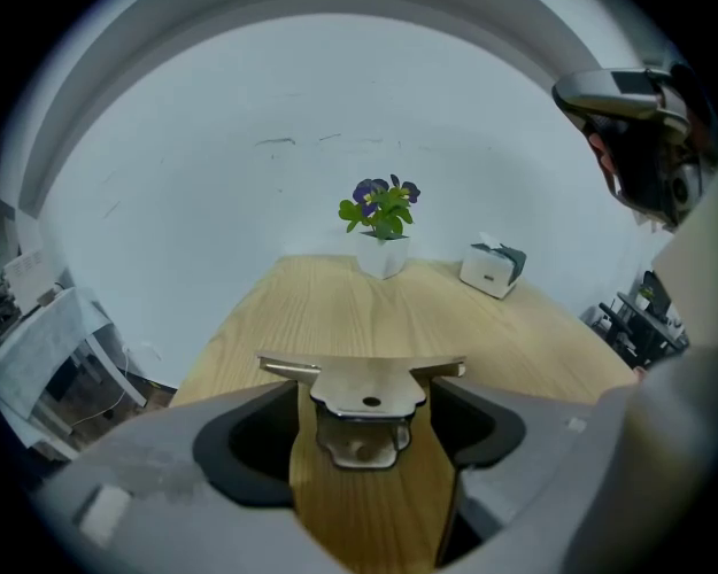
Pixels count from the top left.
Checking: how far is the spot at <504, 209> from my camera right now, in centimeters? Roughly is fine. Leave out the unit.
34
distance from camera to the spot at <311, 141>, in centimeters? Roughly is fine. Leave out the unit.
26
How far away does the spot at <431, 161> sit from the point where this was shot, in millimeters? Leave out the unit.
291
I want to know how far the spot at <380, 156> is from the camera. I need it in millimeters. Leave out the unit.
285
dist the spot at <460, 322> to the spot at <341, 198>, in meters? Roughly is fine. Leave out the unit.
0.30
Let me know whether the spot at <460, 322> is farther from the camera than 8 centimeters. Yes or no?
yes
